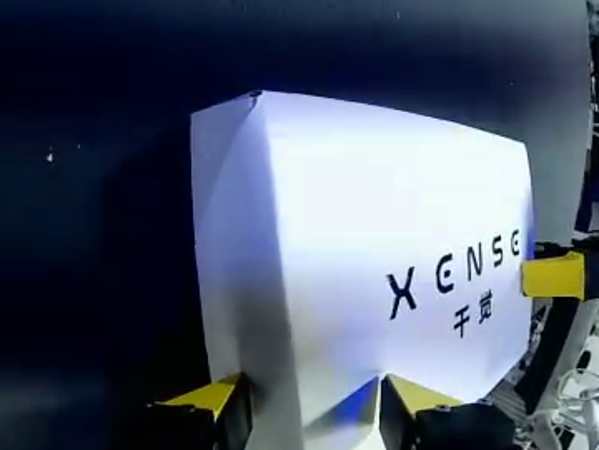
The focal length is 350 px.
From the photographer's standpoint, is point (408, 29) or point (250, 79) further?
point (408, 29)

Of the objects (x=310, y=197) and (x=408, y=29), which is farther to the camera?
(x=408, y=29)

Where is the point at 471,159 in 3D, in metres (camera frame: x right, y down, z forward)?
(0.075, -0.030, 0.140)

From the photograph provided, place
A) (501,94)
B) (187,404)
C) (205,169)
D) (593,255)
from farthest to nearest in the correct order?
(501,94) > (593,255) > (205,169) > (187,404)

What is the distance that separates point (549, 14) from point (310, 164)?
0.44m

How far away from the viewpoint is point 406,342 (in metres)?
0.11

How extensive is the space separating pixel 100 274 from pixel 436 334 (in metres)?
0.12

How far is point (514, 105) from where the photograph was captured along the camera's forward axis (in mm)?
254

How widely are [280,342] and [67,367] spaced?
0.282 ft

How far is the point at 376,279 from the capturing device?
0.10 meters

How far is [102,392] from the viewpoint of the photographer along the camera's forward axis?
0.367 ft

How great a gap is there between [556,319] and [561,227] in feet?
2.75

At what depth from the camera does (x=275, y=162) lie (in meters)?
0.09

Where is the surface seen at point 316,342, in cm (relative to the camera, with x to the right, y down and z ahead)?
(0.5, 3.1, 9.0)

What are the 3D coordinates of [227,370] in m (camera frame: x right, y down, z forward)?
(-0.026, 0.051, 0.115)

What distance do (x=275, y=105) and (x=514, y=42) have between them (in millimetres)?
282

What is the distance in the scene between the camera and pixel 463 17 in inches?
7.44

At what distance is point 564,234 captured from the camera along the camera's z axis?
0.47 metres

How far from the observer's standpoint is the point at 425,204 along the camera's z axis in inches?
4.62

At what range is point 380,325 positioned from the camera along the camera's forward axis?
104 millimetres

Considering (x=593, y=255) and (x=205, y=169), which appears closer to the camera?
(x=205, y=169)

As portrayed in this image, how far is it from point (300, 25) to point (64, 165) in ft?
0.34

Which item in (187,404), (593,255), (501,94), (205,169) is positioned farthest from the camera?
(501,94)
